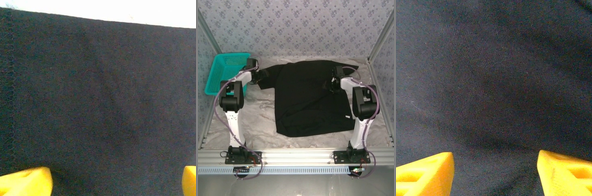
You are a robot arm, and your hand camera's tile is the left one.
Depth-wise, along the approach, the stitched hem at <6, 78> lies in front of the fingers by 0.02m.
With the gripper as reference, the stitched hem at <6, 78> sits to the left.
